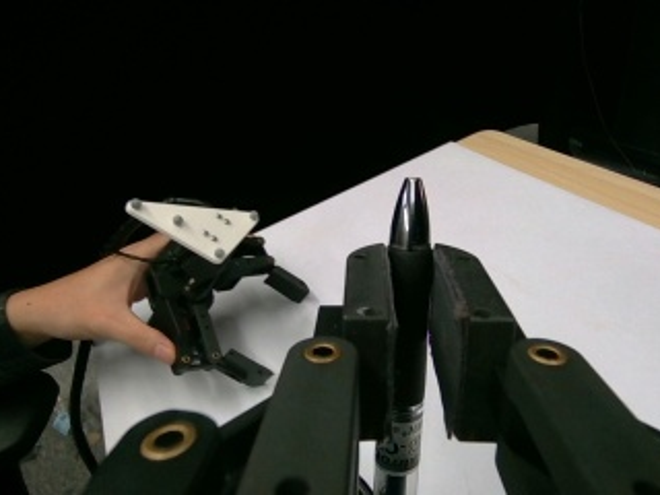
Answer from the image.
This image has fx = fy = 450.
Q: please estimate depth for pixel column 287, row 388
Answer in a sentence.
A: The z-distance from the camera to pixel column 287, row 388 is 6.2 centimetres.
Q: Please compute the straight-line distance between the pen seen at column 407, row 279 and pixel column 240, row 234. Answer in a sentence.
A: The segment joining the pen seen at column 407, row 279 and pixel column 240, row 234 has a length of 25.2 centimetres.
Q: Work out how far the pen seen at column 407, row 279 is from the camera's viewpoint. Answer in a sentence.
A: The distance from the camera to the pen seen at column 407, row 279 is 10.3 centimetres.
Q: How far is pixel column 312, row 271 from where the picture was taken? Answer in a sentence.
A: The distance between the lens and pixel column 312, row 271 is 46.4 centimetres.
Q: depth from camera for pixel column 118, row 430
Answer in a sentence.
A: Pixel column 118, row 430 sits 36.3 centimetres from the camera.
Q: Which one is farther, camera-wise: pixel column 118, row 318 or pixel column 42, row 448? Answer in a sentence.
A: As for pixel column 118, row 318 and pixel column 42, row 448, the farther away is pixel column 42, row 448.
